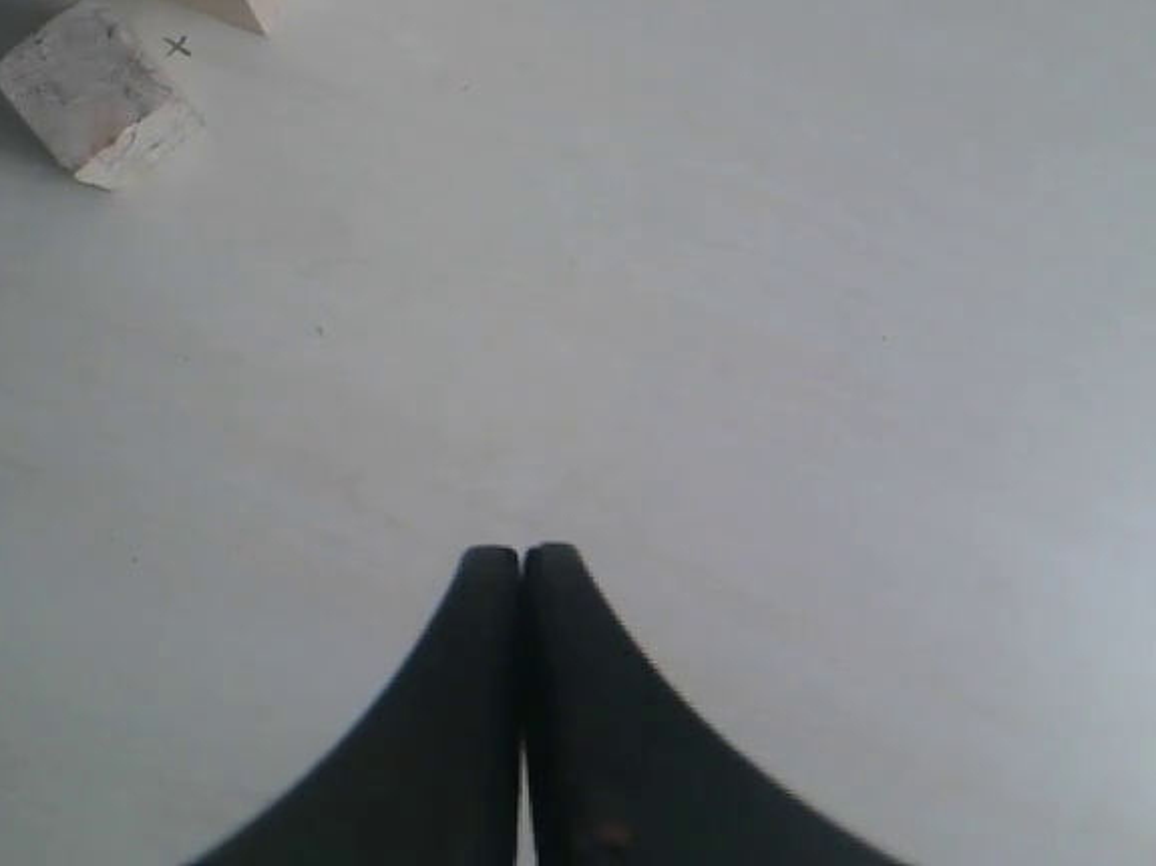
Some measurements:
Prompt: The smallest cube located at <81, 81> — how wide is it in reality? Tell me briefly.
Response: About 4.0 centimetres.

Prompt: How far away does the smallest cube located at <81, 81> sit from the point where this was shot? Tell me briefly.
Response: Looks like 29.4 centimetres.

